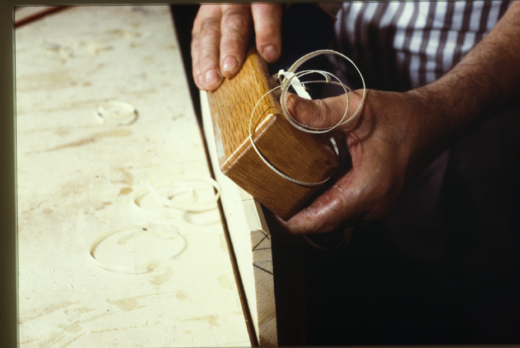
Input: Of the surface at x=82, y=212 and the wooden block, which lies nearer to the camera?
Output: The wooden block.
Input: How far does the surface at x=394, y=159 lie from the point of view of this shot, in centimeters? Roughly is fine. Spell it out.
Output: Fifty-four centimetres.
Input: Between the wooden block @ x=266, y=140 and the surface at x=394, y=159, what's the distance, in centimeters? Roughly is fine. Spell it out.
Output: Thirteen centimetres.
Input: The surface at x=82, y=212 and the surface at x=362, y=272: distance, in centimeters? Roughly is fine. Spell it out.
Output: Twenty-seven centimetres.
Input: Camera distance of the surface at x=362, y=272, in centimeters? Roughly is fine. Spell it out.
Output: Sixty-one centimetres.
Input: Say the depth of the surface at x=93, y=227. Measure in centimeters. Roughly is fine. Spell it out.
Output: Fifty-seven centimetres.
